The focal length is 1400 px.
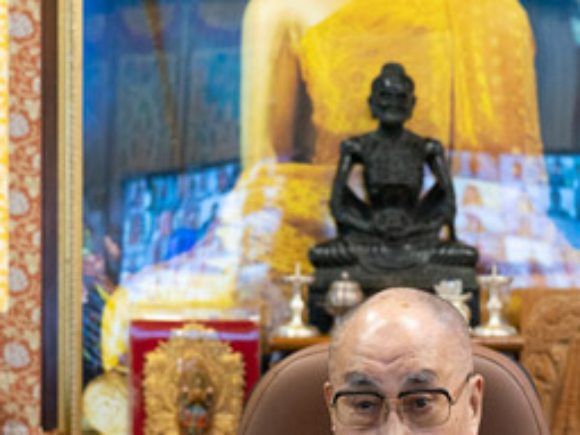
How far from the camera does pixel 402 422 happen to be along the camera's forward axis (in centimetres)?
235

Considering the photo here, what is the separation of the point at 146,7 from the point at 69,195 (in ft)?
2.04

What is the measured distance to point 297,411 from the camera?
2681 mm

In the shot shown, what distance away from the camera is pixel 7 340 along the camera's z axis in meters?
4.33

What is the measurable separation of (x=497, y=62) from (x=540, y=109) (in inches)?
7.9

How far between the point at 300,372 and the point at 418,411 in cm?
38

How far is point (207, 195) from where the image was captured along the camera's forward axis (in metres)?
4.37

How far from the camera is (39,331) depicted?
434 centimetres

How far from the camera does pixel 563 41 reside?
4.34m

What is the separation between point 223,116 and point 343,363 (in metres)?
2.10

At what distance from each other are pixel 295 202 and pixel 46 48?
89 centimetres

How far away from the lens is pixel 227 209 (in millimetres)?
4370

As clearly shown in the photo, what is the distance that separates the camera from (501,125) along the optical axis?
4.34 metres

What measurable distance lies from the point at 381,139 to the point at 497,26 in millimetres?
578

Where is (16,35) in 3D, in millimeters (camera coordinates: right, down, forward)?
(-821, -550, 4360)

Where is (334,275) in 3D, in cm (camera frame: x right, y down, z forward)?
(13, 17, 404)

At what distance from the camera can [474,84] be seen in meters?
4.35

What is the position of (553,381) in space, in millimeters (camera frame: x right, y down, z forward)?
(755, 471, 3958)
